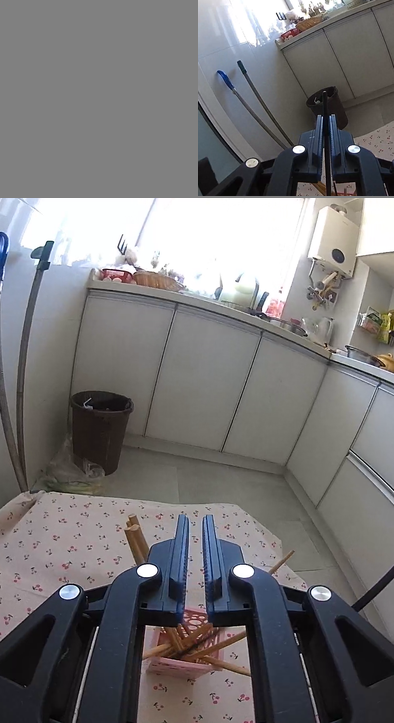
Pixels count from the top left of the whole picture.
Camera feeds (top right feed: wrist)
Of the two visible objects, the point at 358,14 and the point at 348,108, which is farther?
the point at 348,108

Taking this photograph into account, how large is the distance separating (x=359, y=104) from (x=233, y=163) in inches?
44.23

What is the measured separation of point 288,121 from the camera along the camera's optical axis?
104.7 centimetres

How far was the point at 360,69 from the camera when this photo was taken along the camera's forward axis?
1092mm

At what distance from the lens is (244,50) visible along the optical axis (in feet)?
2.893

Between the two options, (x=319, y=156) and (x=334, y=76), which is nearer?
(x=319, y=156)

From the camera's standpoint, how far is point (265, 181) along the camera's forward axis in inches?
2.94

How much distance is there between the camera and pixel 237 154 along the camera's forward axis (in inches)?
20.12

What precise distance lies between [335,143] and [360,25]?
1.098 metres

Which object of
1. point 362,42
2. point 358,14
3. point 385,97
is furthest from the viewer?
point 385,97

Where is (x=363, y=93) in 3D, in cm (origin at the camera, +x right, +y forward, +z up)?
(57.3, 118.8, 3.2)

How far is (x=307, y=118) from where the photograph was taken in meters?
1.260

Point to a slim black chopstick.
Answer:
[327, 153]

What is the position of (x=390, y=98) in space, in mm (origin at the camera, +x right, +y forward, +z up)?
(774, 1071, -20)

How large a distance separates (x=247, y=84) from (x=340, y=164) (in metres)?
0.829

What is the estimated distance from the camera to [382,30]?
0.882 metres

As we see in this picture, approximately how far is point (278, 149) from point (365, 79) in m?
0.848

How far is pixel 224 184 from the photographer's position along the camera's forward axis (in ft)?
0.201
